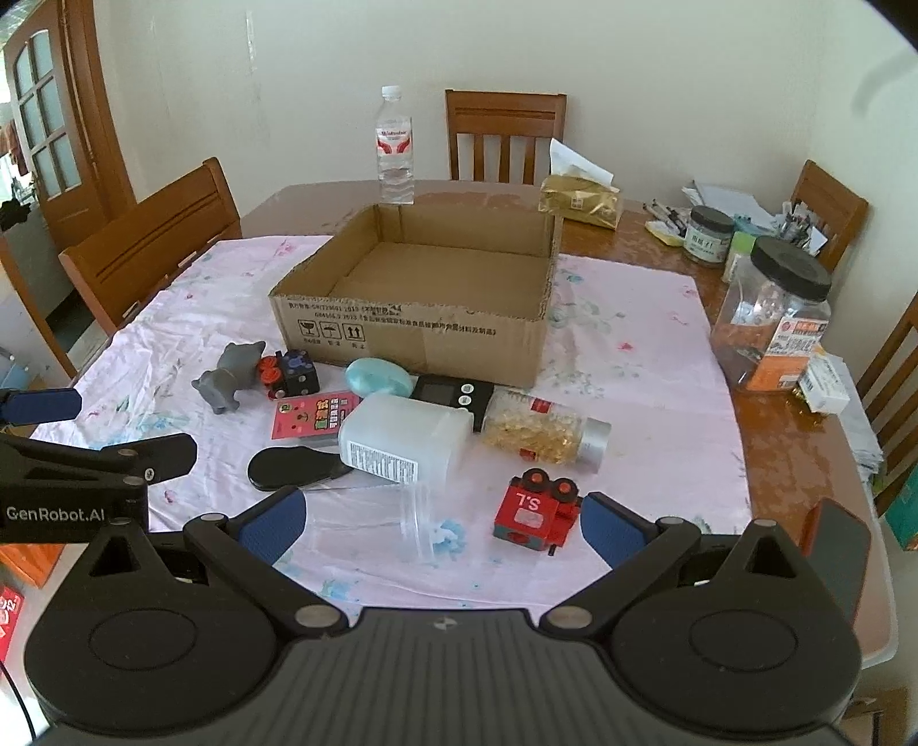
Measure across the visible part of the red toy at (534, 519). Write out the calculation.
True size ≈ 5.0 cm
Endpoints: (526, 547), (549, 477)
Size in pixels = √((549 − 526)² + (547 − 477)²) = 74 px
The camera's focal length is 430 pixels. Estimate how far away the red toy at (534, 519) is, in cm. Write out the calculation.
Distance = focal length × true size ÷ size in pixels = 430 × 5.0 ÷ 74 = 29.1 cm
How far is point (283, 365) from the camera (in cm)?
37.5
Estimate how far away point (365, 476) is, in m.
0.321
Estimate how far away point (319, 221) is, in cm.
68.2
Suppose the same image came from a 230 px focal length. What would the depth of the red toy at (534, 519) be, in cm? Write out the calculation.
Distance = focal length × true size ÷ size in pixels = 230 × 5.0 ÷ 74 = 15.5 cm
